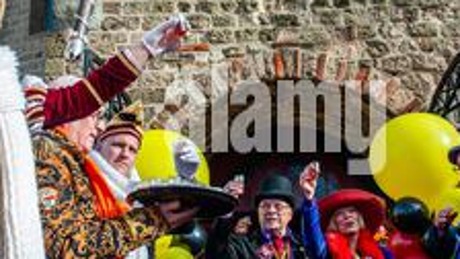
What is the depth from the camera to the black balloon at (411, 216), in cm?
434.4
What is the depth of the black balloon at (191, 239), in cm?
445.5
